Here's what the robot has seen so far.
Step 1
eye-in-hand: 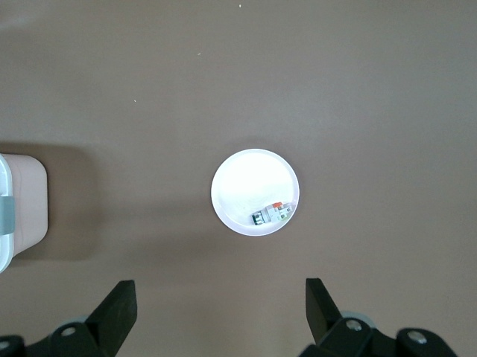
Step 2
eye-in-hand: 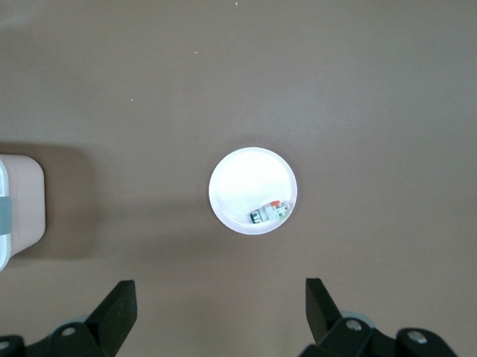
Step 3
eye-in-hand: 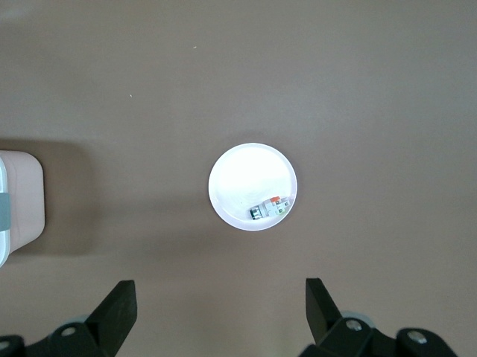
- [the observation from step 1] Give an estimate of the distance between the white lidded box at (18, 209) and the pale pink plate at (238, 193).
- 0.415 metres.
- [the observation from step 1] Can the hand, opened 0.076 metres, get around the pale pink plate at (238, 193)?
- No.
